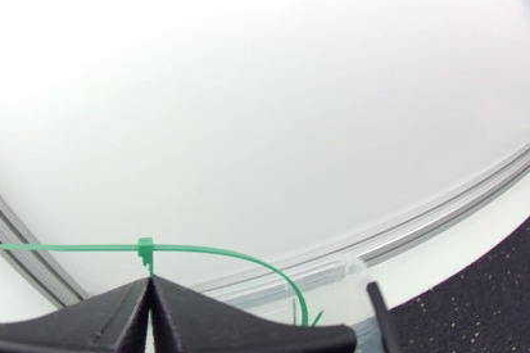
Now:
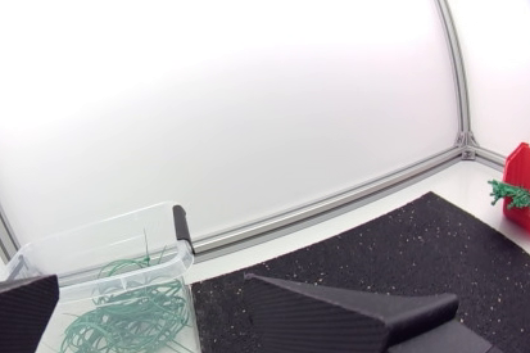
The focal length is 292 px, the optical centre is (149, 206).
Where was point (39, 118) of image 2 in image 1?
[58, 87]
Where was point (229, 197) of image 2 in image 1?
[376, 190]
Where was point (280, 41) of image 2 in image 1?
out of view
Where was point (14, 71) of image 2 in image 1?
out of view
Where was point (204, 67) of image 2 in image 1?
out of view
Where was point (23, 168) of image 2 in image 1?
[49, 174]
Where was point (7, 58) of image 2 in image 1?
out of view
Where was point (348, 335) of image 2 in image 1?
on the gripper
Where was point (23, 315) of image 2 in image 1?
on the gripper
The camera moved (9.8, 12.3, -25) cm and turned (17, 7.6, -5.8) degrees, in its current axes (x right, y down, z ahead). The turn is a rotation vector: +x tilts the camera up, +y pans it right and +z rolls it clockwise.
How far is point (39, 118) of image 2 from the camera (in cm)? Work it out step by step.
Match in image 1: (58, 87)
Lens distortion: too large to triangulate
Depth ≈ 53.0 cm
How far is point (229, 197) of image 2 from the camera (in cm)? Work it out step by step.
Match in image 1: (376, 190)
Lens distortion: too large to triangulate
Depth ≈ 58.3 cm
